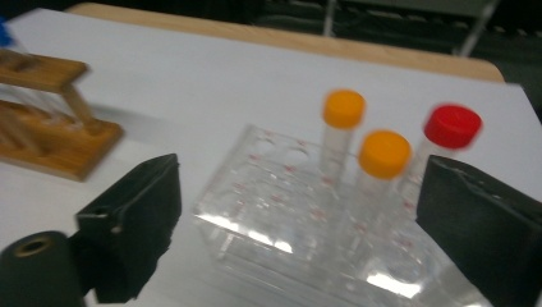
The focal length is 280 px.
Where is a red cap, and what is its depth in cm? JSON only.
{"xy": [454, 123], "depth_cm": 11.7}
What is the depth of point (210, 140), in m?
0.292
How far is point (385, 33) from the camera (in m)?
1.726
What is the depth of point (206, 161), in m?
0.272
